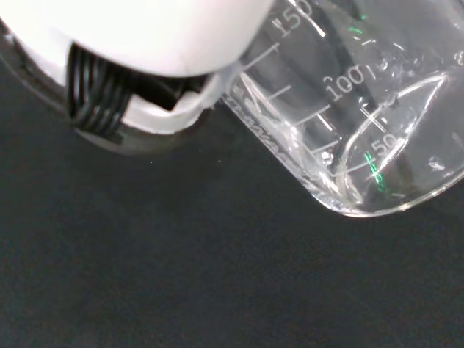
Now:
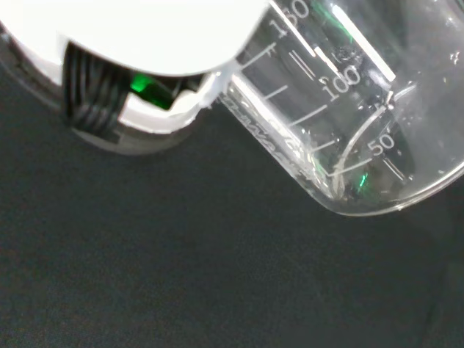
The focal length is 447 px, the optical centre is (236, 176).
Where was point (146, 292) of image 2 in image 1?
[186, 339]
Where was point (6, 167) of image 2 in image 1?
[48, 224]
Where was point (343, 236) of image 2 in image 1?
[414, 262]
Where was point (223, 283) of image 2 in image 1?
[271, 324]
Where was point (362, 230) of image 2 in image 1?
[439, 252]
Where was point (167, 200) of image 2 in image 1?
[200, 239]
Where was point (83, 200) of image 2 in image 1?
[118, 247]
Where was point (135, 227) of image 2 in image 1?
[170, 269]
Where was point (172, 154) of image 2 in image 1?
[203, 192]
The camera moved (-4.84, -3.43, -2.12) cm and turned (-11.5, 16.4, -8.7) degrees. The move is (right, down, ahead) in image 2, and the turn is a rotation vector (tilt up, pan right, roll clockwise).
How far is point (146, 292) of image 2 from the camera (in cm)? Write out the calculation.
Same point in image 1: (186, 339)
Lens distortion: small
Without the rotation = (186, 339) rotated by (11.5, -16.4, 8.7) degrees = (36, 232)
Disparity in x = 36 - 146 = -110 px
Pixels from centre = 36 - 236 = -200 px
Depth = (focal length * move right - pixels from centre * move ahead) / disparity = (447 * (-4.84) - (-200) * (-2.12)) / (-110) = (-2163.48 - 424) / (-110) = -2587.48 / (-110) = 23.5 cm
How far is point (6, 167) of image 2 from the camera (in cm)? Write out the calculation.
Same point in image 1: (48, 224)
Lens distortion: small
Without the rotation = (48, 224) rotated by (11.5, -16.4, 8.7) degrees = (-129, 88)
Disparity in x = -129 - 6 = -135 px
Pixels from centre = -129 - 236 = -365 px
Depth = (focal length * move right - pixels from centre * move ahead) / disparity = (447 * (-4.84) - (-365) * (-2.12)) / (-135) = (-2163.48 - 773.8) / (-135) = -2937.28 / (-135) = 21.8 cm
